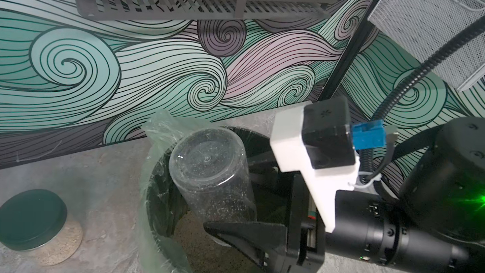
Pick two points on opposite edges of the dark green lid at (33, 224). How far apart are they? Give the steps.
Physical size ≈ 8.5 cm
Edge pixels: (14, 196), (45, 242)
Size in pixels = √((45 - 14)² + (242 - 196)²) = 55 px
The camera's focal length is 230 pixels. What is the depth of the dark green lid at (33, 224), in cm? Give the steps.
Depth = focal length × physical size / size in pixels = 230 × 8.5 / 55 = 35.5 cm
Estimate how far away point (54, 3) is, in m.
0.357
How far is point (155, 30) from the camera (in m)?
0.451
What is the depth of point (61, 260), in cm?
38.5
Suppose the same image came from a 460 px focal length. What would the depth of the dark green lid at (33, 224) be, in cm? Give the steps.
Depth = focal length × physical size / size in pixels = 460 × 8.5 / 55 = 71.1 cm
